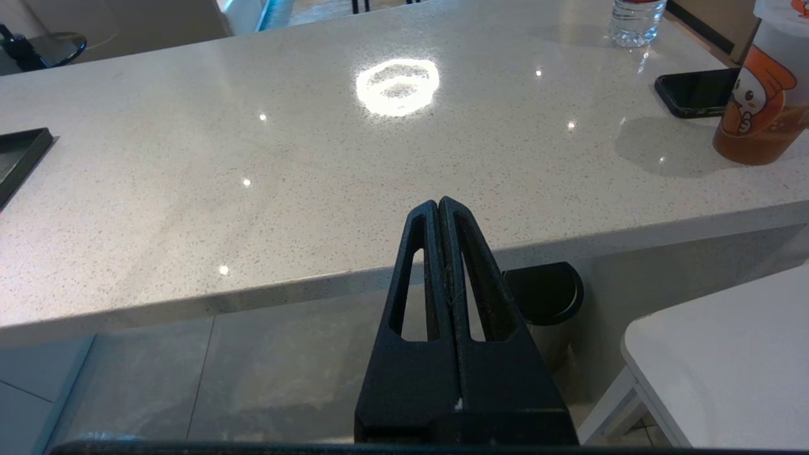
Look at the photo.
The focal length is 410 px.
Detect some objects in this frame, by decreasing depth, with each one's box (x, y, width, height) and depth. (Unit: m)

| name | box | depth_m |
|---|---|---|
| black trash can | [503, 262, 81, 110] | 0.918 |
| black smartphone | [655, 68, 86, 50] | 0.463 |
| white chair | [578, 265, 231, 184] | 0.372 |
| plastic drink cup | [713, 0, 96, 165] | 0.353 |

